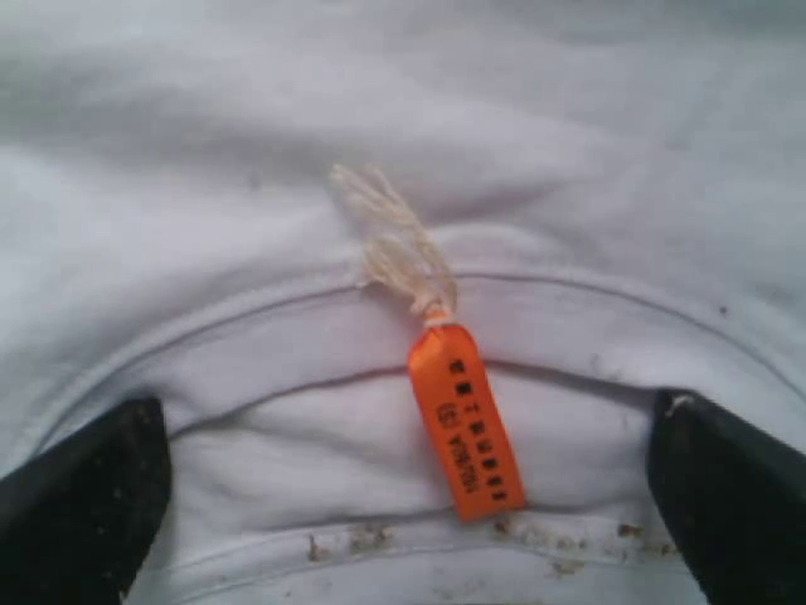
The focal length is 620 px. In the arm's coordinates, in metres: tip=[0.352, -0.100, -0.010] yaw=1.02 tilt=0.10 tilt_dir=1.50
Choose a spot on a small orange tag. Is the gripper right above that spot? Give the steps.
Small orange tag: pixel (467, 421)
Where the gripper would land: (406, 424)
Error right in the image ≈ 0.010 m
Error up in the image ≈ 0.007 m
Image right, in the arm's axes = (cos(yaw), sin(yaw)) = (cos(1.02), sin(1.02)) = (0.523, 0.852)
Image up, in the arm's axes = (-sin(yaw), cos(yaw)) = (-0.852, 0.523)
Move = error right · image right + error up · image up = 0.010 · (0.523, 0.852) + 0.007 · (-0.852, 0.523) = (-0.001, 0.012) m
Target = tip + move = (0.352, -0.100) + (-0.001, 0.012) = (0.351, -0.088) m
Length of the move = √((-0.001)² + 0.012²) = 0.012 m
Lined up (within 0.02 m)? 0.012 < 0.02, so yes
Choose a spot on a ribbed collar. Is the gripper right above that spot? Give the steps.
Ribbed collar: pixel (252, 340)
Where the gripper would land: (406, 424)
Error right in the image ≈ -0.029 m
Error up in the image ≈ 0.019 m
Image right, in the arm's axes = (cos(yaw), sin(yaw)) = (cos(1.02), sin(1.02)) = (0.523, 0.852)
Image up, in the arm's axes = (-sin(yaw), cos(yaw)) = (-0.852, 0.523)
Move = error right · image right + error up · image up = -0.029 · (0.523, 0.852) + 0.019 · (-0.852, 0.523) = (-0.031, -0.015) m
Target = tip + move = (0.352, -0.100) + (-0.031, -0.015) = (0.321, -0.115) m
Length of the move = √((-0.031)² + (-0.015)²) = 0.034 m
Lined up (within 0.02 m)? 0.034 ≥ 0.02, so no
